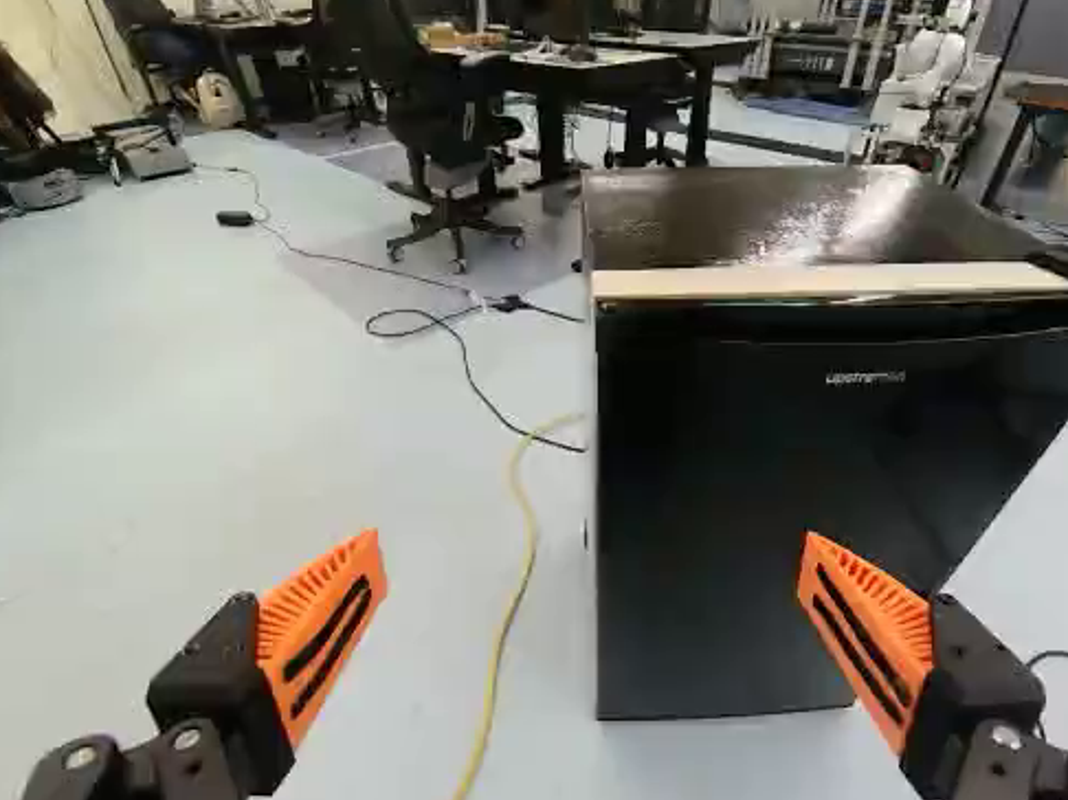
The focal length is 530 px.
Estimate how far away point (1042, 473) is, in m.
1.368
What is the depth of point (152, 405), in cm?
160.1
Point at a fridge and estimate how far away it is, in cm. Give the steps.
Position in the image: (814, 491)
Opposite edges: (593, 446), (1059, 433)
Size in pixels = √((1059 - 593)² + (446 - 433)²) = 466 px
True size ≈ 45.1 cm
Distance from the camera = focal length · true size / size in pixels = 530 · 45.1 / 466 = 51.3 cm
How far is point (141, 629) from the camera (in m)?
1.034
